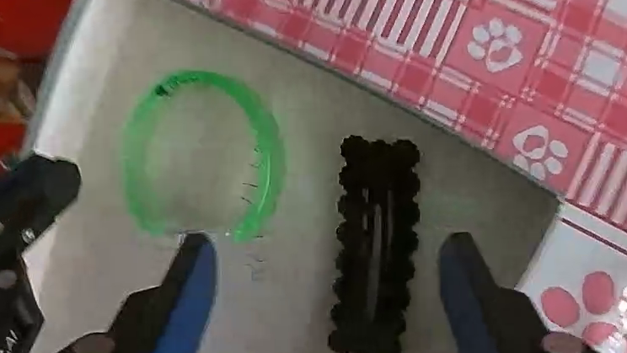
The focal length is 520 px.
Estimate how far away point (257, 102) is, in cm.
19.4
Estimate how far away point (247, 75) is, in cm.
20.5
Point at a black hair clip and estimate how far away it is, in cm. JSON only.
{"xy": [378, 201], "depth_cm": 17.6}
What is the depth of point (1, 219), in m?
0.143
